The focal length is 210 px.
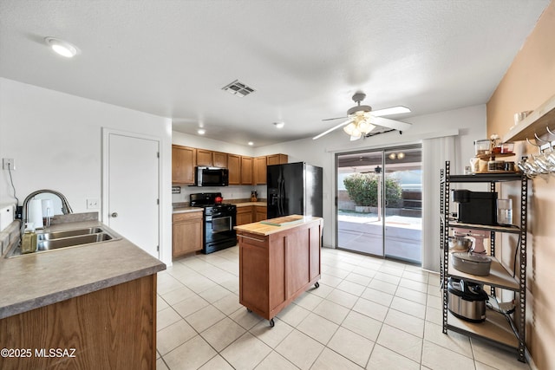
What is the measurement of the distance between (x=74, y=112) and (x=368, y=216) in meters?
4.89

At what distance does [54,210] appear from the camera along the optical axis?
237cm

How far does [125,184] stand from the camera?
9.66 ft

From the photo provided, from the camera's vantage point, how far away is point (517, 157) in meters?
1.88

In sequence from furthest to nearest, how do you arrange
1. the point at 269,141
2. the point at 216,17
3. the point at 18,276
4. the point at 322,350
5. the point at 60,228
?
the point at 269,141, the point at 60,228, the point at 322,350, the point at 216,17, the point at 18,276

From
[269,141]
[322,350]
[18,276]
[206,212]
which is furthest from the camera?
[269,141]

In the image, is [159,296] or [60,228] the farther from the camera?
[159,296]

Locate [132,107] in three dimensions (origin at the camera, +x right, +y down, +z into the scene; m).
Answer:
(-2.04, -1.10, 2.90)

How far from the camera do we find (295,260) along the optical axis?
2.30 m

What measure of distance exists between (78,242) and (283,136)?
3.71 metres

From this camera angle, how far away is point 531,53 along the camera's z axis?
1.54 m

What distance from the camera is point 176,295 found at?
2525mm

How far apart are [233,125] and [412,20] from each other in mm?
2901

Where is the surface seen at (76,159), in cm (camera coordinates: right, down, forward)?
(-248, -32, 255)

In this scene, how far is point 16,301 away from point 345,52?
7.87 feet

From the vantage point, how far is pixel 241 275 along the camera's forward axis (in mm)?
2186

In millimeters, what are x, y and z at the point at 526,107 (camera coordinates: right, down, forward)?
(1987, -615, 1645)

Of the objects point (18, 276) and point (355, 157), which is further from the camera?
point (355, 157)

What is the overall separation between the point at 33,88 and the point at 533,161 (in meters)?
4.55

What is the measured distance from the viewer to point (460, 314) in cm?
192

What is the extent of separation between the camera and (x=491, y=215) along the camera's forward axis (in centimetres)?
177

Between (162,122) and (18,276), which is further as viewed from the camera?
(162,122)

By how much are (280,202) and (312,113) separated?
1884 mm
